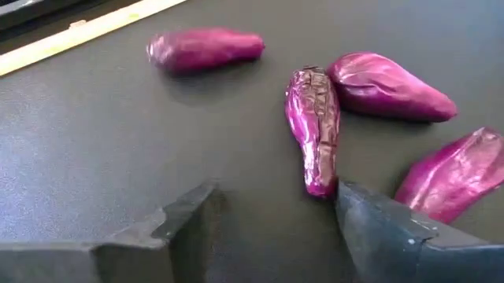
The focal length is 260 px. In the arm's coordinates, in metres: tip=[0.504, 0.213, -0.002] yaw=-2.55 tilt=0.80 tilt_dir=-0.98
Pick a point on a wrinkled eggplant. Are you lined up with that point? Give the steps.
Wrinkled eggplant: at (313, 125)
Spot straight below the gripper: (277, 188)
Offset right in the image ≈ 0.014 m
Offset up in the image ≈ 0.023 m
Image right, in the arm's axes = (cos(yaw), sin(yaw)) = (cos(-2.55), sin(-2.55)) = (-0.830, -0.558)
Image up, in the arm's axes = (-sin(yaw), cos(yaw)) = (0.558, -0.830)
Move = offset right * image right + offset up * image up = 0.014 * (-0.830, -0.558) + 0.023 * (0.558, -0.830) = (0.001, -0.027) m
Goal = tip + move = (0.504, 0.213) + (0.001, -0.027) = (0.505, 0.186) m
Distance to move = sqrt(0.001^2 + (-0.027)^2) = 0.027 m
Lined up (within 0.02 m)? 0.027 >= 0.02, so no
